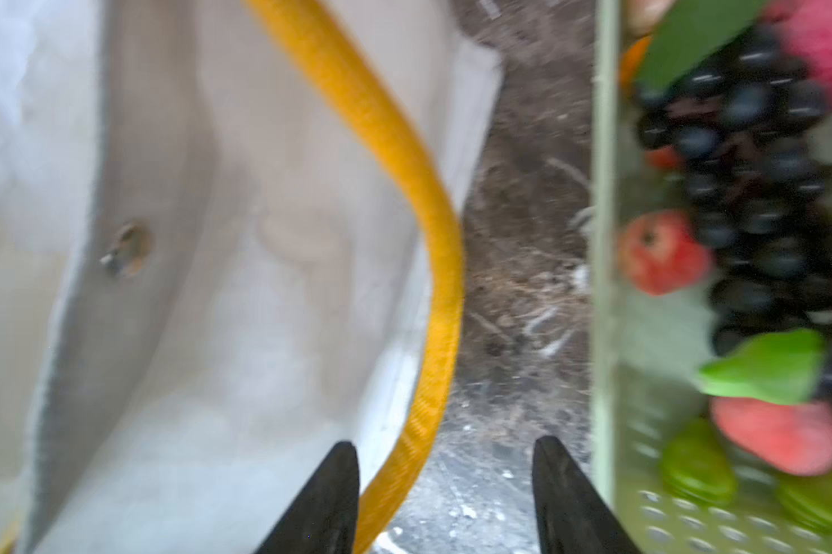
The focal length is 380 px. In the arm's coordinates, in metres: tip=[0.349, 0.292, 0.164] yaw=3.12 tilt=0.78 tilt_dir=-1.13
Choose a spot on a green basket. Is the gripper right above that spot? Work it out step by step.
Green basket: pixel (741, 543)
Going straight down, the gripper lands at: (540, 382)
Error right in the picture ~ 0.085 m
Error up in the picture ~ -0.052 m
Picture right, in the arm's axes = (cos(yaw), sin(yaw)) = (cos(3.12), sin(3.12)) = (-1.000, 0.022)
Picture up, in the arm's axes = (-sin(yaw), cos(yaw)) = (-0.022, -1.000)
Move = error right * picture right + error up * picture up = 0.085 * (-1.000, 0.022) + (-0.052) * (-0.022, -1.000) = (-0.084, 0.054) m
Target = tip + move = (0.349, 0.292) + (-0.084, 0.054) = (0.265, 0.346) m
Distance to move = sqrt((-0.084)**2 + 0.054**2) = 0.100 m
Lined up (within 0.02 m)? 0.100 >= 0.02, so no
